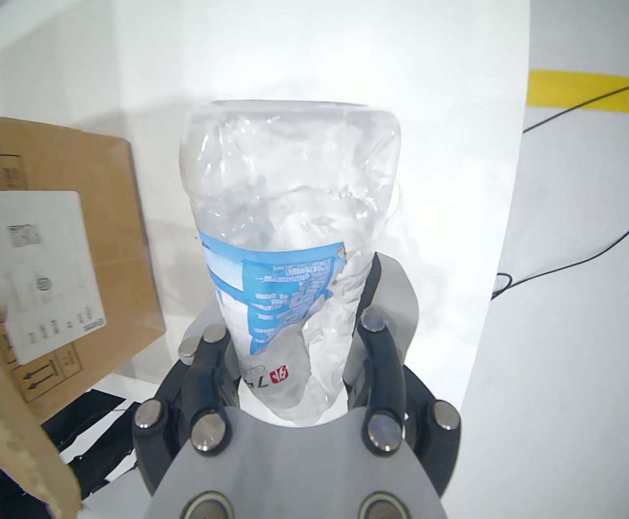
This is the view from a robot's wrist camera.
### how far away is the blue label at x=274, y=289 from the camera in this shot
approx. 68mm

### How far is the bottle at x=289, y=195 from the blue label at x=274, y=289?
approx. 26mm

### the depth at the bottle at x=289, y=195?
approx. 65mm

### Farther one, pixel x=150, y=139 or pixel x=68, y=349?
pixel x=150, y=139

